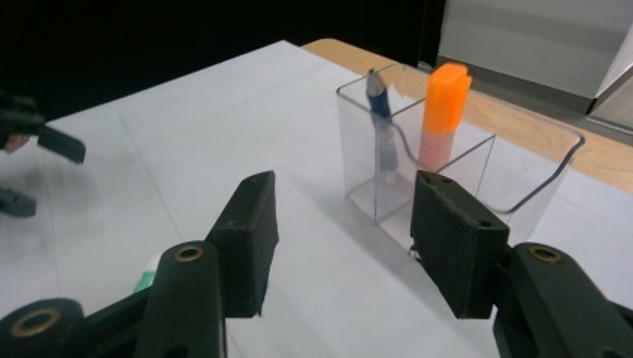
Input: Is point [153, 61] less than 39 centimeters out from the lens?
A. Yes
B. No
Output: B. No
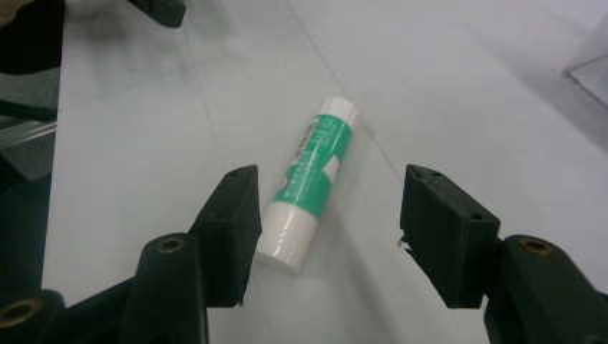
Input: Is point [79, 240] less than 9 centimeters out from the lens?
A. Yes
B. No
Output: B. No
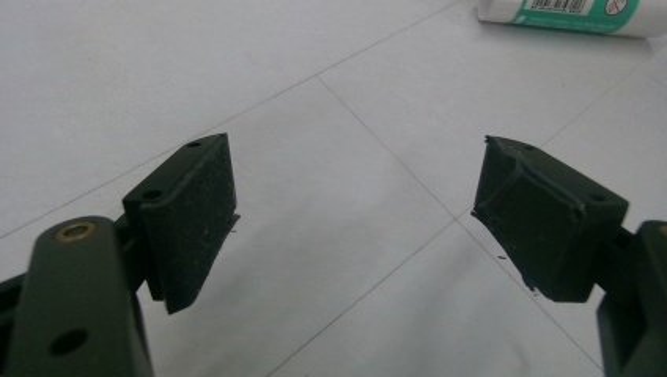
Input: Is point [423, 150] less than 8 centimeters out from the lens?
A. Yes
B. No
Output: B. No
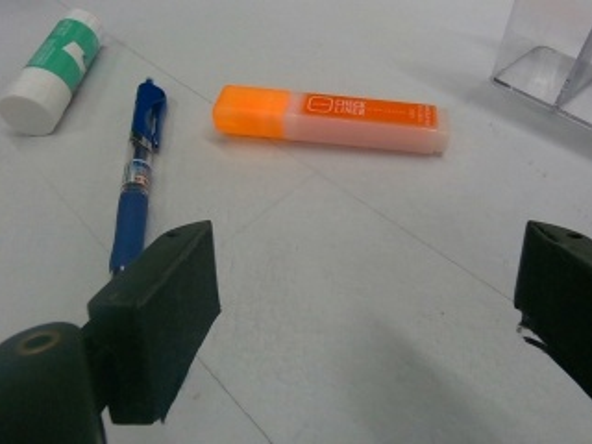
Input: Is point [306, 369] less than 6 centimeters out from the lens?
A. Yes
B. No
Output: B. No
